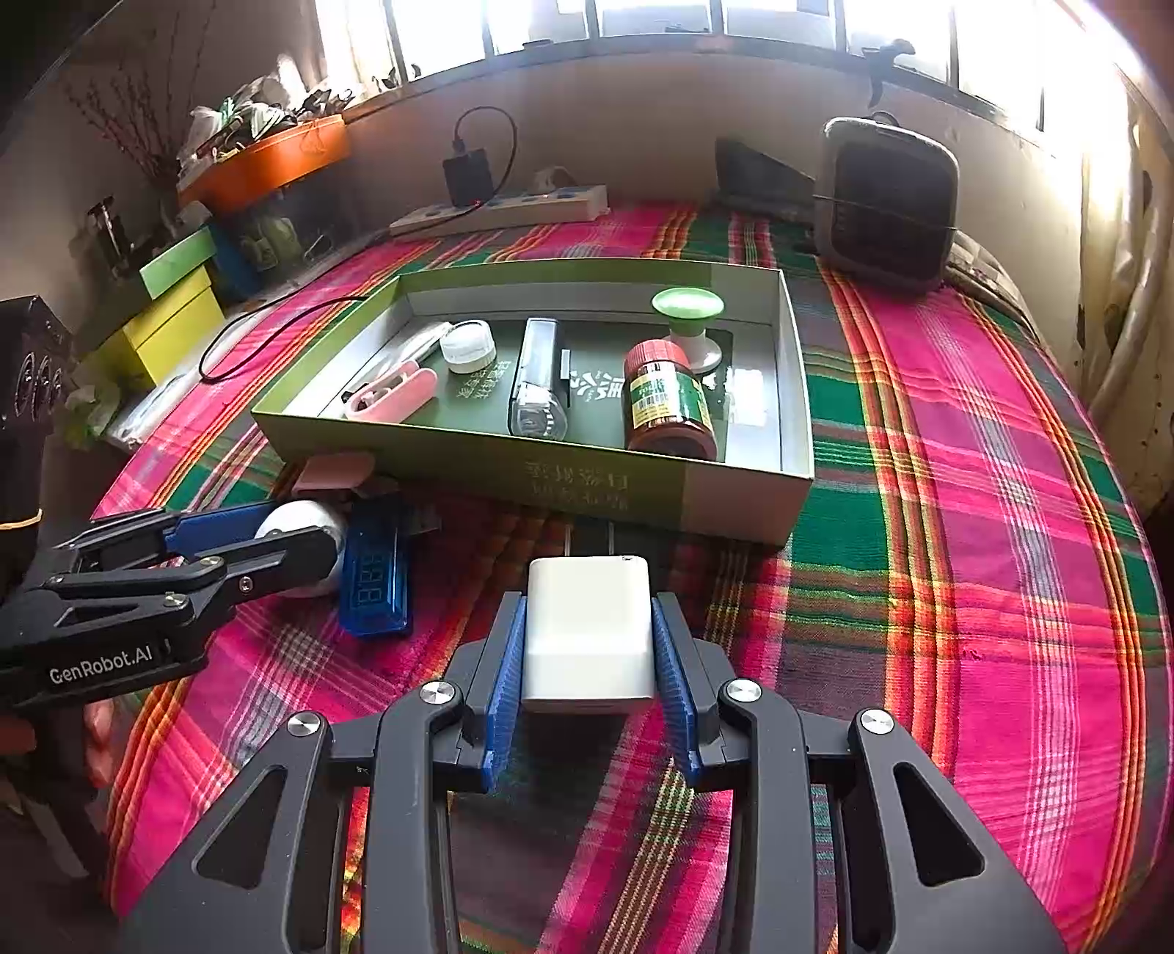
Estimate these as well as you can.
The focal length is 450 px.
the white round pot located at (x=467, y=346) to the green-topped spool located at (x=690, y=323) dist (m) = 0.111
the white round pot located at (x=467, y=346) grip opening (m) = 0.028
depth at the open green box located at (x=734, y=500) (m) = 0.130
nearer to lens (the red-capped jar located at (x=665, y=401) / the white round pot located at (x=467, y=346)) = red-capped jar
